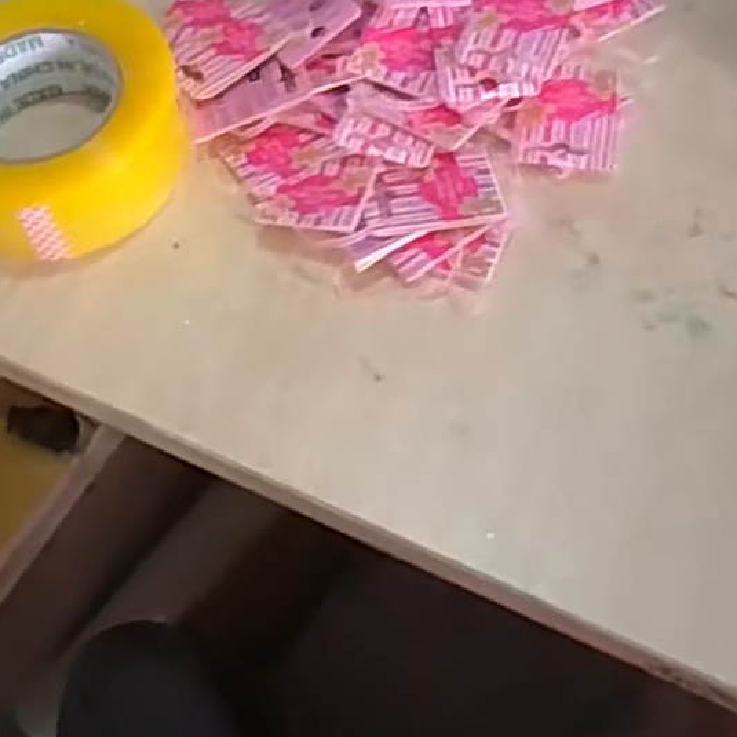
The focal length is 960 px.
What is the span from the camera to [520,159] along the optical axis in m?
0.450

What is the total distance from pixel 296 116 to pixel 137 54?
0.269ft

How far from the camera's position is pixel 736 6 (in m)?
0.498

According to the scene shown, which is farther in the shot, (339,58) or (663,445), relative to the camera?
(339,58)

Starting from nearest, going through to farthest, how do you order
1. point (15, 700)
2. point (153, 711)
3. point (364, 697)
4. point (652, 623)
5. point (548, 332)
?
point (652, 623)
point (548, 332)
point (153, 711)
point (364, 697)
point (15, 700)

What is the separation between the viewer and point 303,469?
39.5 centimetres

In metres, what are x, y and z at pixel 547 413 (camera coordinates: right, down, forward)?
(0.071, 0.017, 0.405)

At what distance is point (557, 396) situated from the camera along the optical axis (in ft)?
1.338

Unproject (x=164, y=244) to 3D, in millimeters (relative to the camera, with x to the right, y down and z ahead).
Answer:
(-96, -59, 441)

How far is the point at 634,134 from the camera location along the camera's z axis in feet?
1.514

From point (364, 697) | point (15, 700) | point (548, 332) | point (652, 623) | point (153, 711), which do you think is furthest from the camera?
point (15, 700)

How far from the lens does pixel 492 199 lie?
425mm

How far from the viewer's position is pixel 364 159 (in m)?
0.441

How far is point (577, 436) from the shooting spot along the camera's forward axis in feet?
1.318

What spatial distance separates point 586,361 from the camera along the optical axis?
1.364 feet

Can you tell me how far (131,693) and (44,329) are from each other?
1.276ft

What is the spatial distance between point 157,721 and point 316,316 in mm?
430

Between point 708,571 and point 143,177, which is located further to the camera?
point 143,177

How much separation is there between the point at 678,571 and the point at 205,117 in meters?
0.288

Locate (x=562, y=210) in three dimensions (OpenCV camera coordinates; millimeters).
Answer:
(87, -73, 444)

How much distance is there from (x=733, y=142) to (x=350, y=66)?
0.183m

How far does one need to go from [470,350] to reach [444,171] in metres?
0.085

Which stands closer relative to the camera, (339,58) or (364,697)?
(339,58)
